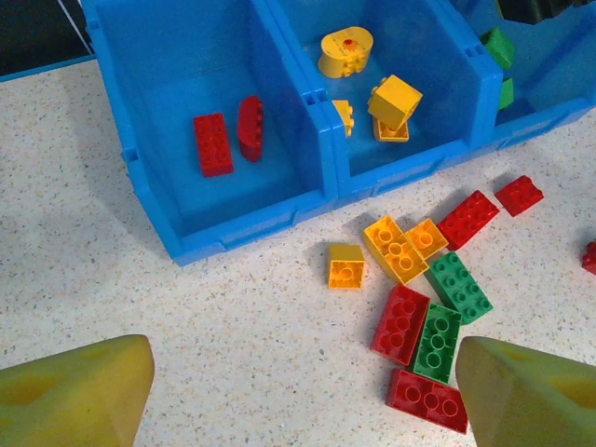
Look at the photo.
### I'm curious how wide the yellow lego near (346, 47) is. No need to be exact.
2 in

### Guess how far the blue tray near (179, 60) is from the lens. No need to be exact.
16 in

### I'd like the distance from the camera to the yellow lego near (346, 47). No need to be exact.
16 in

